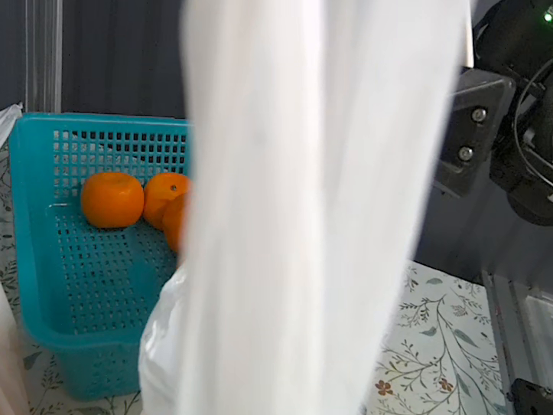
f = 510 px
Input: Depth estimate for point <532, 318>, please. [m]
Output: That's 0.711 metres.
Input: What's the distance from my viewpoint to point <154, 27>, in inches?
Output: 28.9 inches from the camera.
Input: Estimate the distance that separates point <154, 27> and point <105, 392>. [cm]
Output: Close to 49.5 centimetres.
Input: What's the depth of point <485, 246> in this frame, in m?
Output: 0.760 metres, roughly.
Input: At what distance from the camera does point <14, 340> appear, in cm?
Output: Roughly 34.7 centimetres.
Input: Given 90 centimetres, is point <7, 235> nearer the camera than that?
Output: Yep
